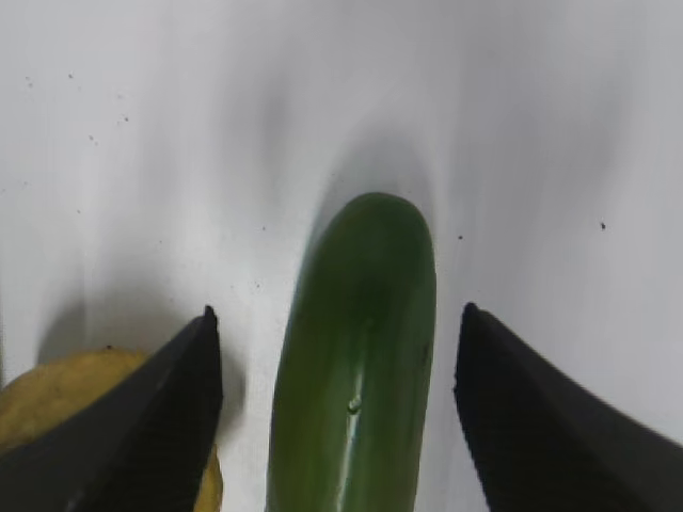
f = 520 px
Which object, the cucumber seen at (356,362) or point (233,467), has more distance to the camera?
Point (233,467) sits farther back.
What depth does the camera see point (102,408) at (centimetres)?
Maybe 7.9 cm.
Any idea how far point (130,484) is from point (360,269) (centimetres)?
It comes to 8.2 cm.
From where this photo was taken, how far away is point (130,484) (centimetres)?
It's roughly 6.9 cm from the lens.
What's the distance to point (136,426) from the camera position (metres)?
0.074 m or so.
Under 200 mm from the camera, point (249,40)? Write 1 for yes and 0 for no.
1
